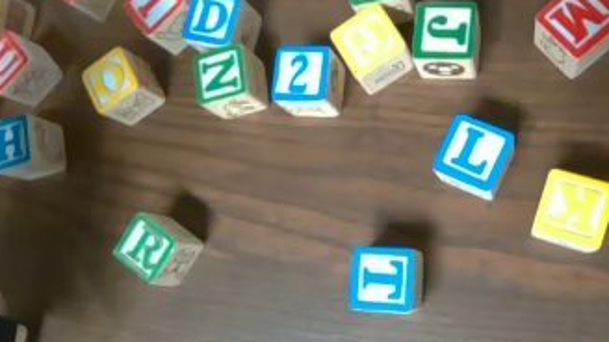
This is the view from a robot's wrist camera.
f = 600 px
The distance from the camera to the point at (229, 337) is 13.2 inches.
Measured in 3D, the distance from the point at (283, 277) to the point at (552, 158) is 6.1 inches.
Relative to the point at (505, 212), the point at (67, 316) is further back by 3.0 inches.
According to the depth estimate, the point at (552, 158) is 11.6 inches from the camera.
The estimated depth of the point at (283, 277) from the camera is 13.0 inches.
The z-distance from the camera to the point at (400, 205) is 12.5 inches.
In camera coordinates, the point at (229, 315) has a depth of 13.3 inches.
